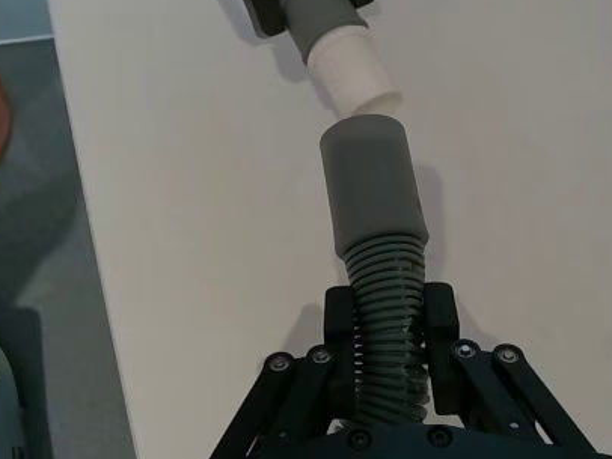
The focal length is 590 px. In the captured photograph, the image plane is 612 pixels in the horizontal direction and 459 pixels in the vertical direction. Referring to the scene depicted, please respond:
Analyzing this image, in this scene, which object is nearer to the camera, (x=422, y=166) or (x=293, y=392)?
(x=293, y=392)

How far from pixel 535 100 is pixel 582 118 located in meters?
0.025

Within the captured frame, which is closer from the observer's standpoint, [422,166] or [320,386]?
[320,386]

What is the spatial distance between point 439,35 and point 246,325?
18.3 centimetres

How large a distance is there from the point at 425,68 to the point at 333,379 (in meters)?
0.188

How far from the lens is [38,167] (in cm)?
94.6

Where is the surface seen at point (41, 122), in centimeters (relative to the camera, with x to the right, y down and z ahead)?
(-41.6, -17.1, 96.8)

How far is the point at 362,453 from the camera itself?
11.2cm

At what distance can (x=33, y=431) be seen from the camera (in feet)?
2.729

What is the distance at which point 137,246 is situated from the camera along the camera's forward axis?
0.218 metres

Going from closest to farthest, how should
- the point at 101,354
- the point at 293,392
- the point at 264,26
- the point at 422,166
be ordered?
the point at 293,392 → the point at 264,26 → the point at 422,166 → the point at 101,354

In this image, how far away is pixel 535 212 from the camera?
251mm

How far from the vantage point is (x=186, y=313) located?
0.677 ft

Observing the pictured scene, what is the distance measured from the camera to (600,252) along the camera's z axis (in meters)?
0.244

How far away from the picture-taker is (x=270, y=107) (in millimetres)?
258

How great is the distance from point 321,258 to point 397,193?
0.223ft

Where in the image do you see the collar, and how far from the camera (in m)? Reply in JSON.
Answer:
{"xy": [371, 184], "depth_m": 0.162}

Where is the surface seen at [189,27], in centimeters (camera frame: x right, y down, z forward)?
(-5.3, -9.3, 27.1)
